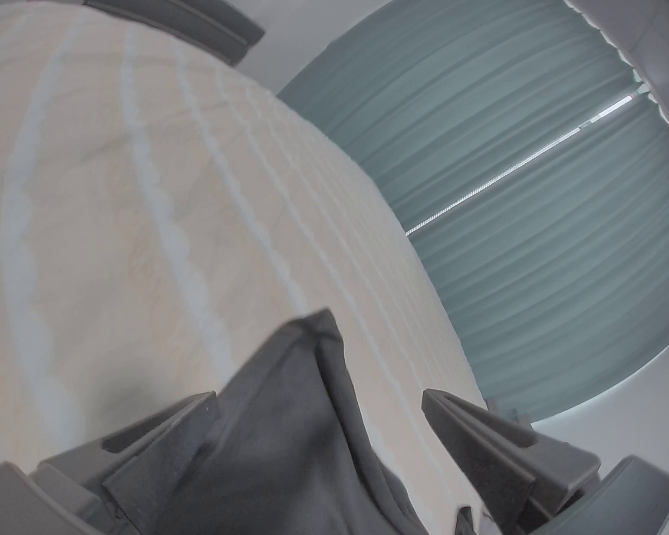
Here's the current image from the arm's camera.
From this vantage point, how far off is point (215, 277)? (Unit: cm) Close to 11.7 centimeters.
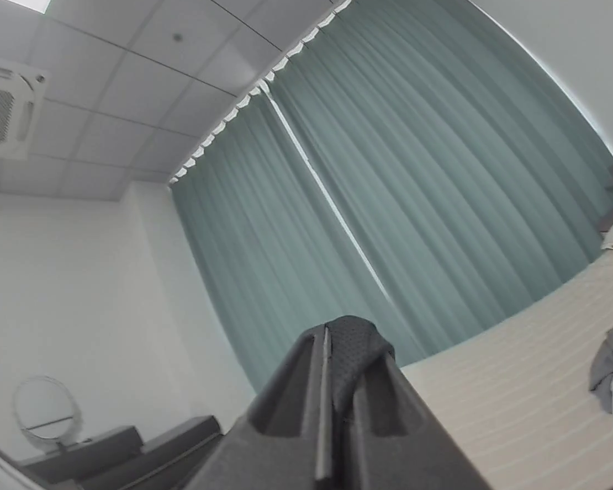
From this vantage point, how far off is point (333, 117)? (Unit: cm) Close to 196.3 centimeters.
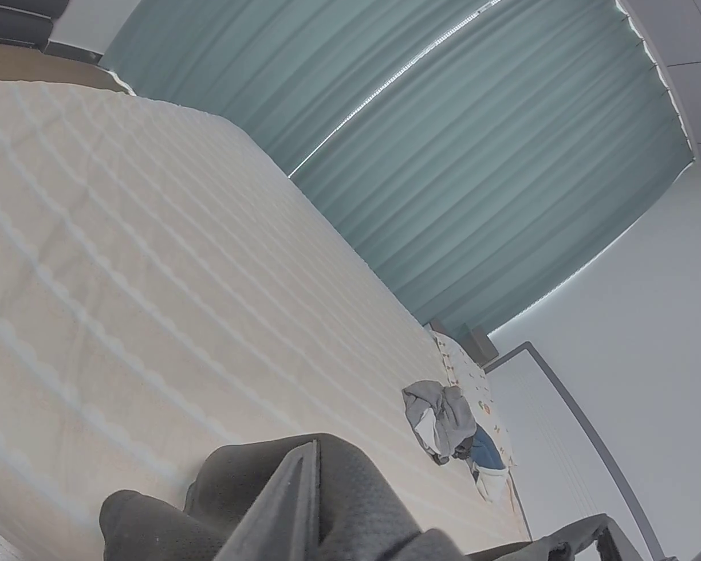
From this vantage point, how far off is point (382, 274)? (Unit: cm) Close to 188.8 centimeters.
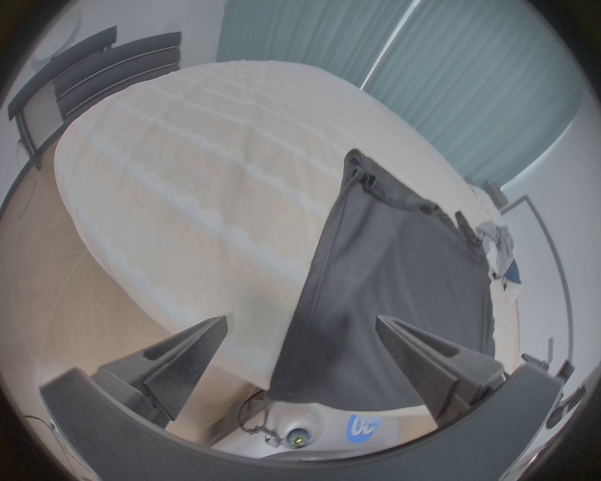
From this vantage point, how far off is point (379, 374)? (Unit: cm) Close to 12.0 centimeters.
